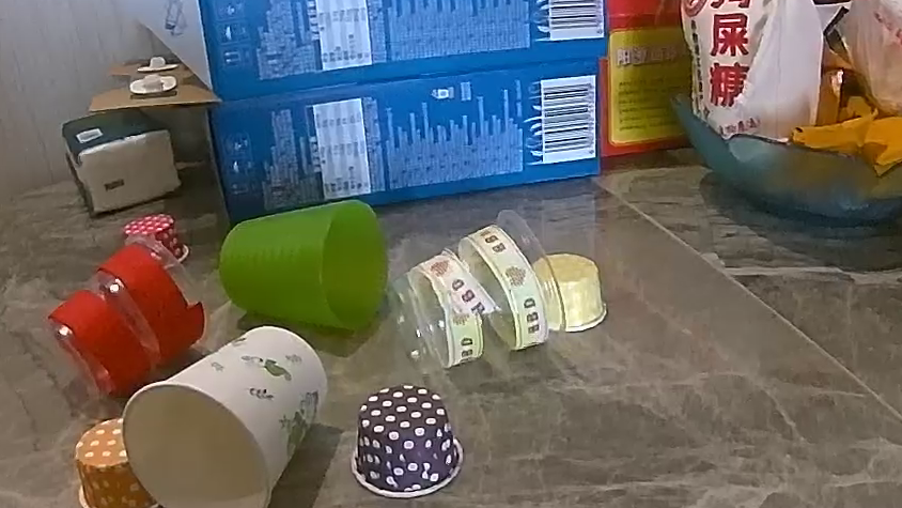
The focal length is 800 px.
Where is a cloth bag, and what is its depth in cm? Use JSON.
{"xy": [740, 14], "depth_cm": 46.7}
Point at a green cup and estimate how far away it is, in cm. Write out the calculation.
Pixel: (307, 276)
Edge pixels: (224, 290), (387, 260)
Size in pixels = √((387 - 224)² + (290 - 260)²) = 166 px
Real size ≈ 9.8 cm
Depth = focal length × real size / size in pixels = 800 × 9.8 / 166 = 47.2 cm
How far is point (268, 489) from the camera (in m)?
0.310
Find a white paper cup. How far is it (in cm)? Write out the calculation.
Pixel: (227, 431)
Edge pixels: (197, 360), (271, 498)
Size in pixels = √((271 - 197)² + (498 - 360)²) = 157 px
Real size ≈ 6.3 cm
Depth = focal length × real size / size in pixels = 800 × 6.3 / 157 = 32.1 cm
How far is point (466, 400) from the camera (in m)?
0.389
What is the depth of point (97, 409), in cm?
42.3
